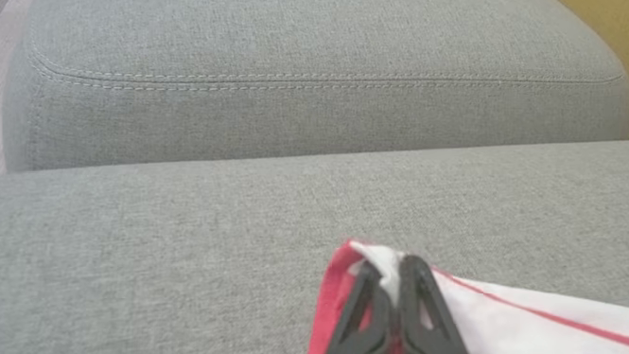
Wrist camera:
- Need the farther of the point at column 9, row 332 and the point at column 36, row 166 from the camera.
= point at column 36, row 166
- Need the farther of the point at column 42, row 26 and the point at column 148, row 195 from the camera.
= point at column 42, row 26
- Please report the distance between the lens and the point at column 446, row 108. Measure in meters. Just the number.
= 0.372
- How much distance separates the camera from the point at column 151, row 101? Measure in meters. Just the number.
= 0.330
